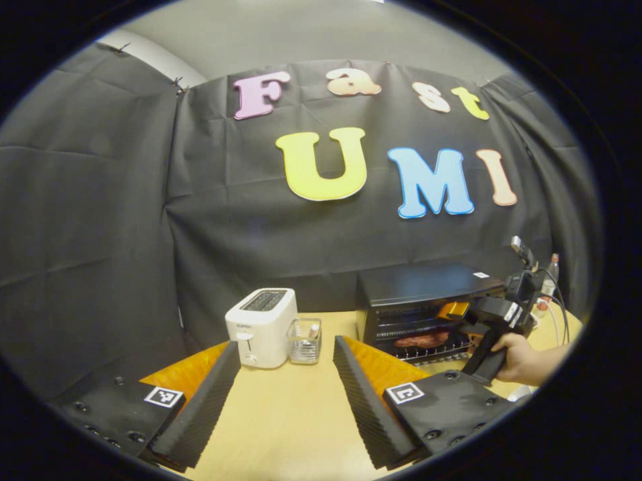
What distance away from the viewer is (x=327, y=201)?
79.3cm

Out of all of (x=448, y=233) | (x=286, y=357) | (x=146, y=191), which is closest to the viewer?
(x=286, y=357)

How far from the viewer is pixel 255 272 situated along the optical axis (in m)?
0.808

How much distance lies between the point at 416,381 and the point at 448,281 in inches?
19.02

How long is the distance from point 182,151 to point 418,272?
1.088 meters

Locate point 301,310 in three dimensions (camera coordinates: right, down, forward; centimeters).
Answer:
(-7.2, 32.0, 81.9)

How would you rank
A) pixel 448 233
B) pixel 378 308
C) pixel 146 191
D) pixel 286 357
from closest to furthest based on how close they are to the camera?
pixel 378 308 → pixel 286 357 → pixel 146 191 → pixel 448 233

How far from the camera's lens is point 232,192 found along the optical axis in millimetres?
791

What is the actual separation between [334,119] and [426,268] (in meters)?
0.764

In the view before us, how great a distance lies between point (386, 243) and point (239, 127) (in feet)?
2.817

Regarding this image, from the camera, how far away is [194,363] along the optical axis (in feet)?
0.298

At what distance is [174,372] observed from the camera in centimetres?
7.5

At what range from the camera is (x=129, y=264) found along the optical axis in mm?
495

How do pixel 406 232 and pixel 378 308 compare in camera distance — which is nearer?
pixel 378 308

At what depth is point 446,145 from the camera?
767mm

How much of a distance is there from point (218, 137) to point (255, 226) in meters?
0.529

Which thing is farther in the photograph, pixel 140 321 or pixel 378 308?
pixel 140 321

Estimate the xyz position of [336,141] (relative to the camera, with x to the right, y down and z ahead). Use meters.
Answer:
(0.081, -0.459, 0.799)

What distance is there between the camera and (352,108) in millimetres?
795

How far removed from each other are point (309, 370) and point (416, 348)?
275 mm

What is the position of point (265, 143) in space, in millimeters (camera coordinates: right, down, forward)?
(-219, -469, 801)

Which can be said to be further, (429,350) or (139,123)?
(139,123)

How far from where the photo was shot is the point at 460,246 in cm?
77.5
